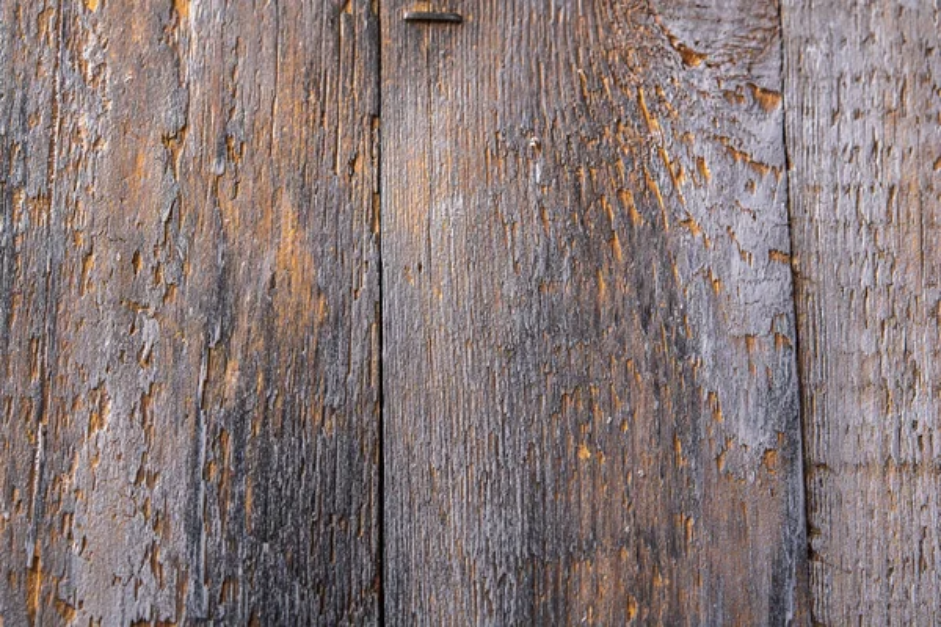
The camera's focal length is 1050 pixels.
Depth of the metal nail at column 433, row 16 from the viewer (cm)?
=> 29.0 centimeters
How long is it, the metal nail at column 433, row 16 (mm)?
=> 16 millimeters
